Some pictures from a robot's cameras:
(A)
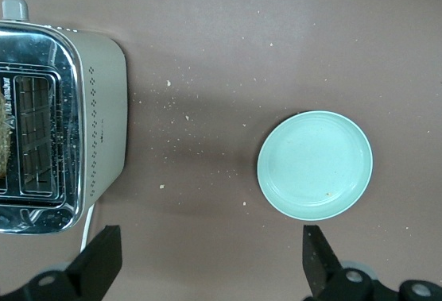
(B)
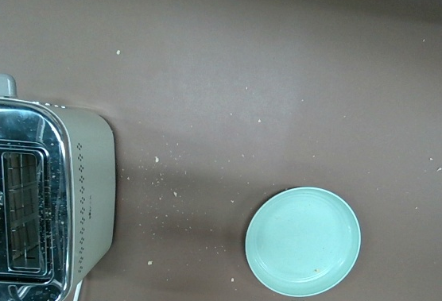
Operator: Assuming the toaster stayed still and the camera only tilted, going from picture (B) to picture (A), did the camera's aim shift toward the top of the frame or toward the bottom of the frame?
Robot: Toward the bottom of the frame
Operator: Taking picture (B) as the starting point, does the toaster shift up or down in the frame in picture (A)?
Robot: Up
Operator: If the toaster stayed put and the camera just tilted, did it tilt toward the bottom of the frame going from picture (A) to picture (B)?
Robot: No
